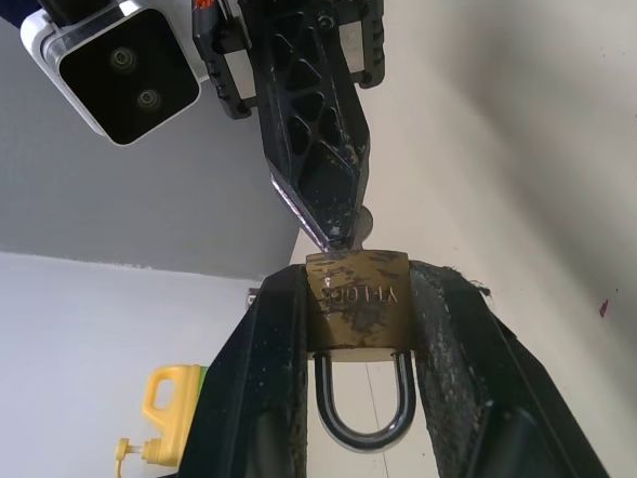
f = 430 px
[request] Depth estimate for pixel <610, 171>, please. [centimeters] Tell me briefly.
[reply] Measured from the camera, pixel <610, 171> is 16.4 cm away.
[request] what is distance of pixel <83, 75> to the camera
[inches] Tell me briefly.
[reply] The camera is separated from pixel <83, 75> by 5.6 in.
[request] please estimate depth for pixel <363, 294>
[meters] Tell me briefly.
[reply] Pixel <363, 294> lies at roughly 0.091 m from the camera.
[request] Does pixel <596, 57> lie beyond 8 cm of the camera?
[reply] Yes
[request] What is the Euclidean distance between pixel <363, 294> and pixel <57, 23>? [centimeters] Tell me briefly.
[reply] A straight line from pixel <363, 294> to pixel <57, 23> would be 13.5 cm long.
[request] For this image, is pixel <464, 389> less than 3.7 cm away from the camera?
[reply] No
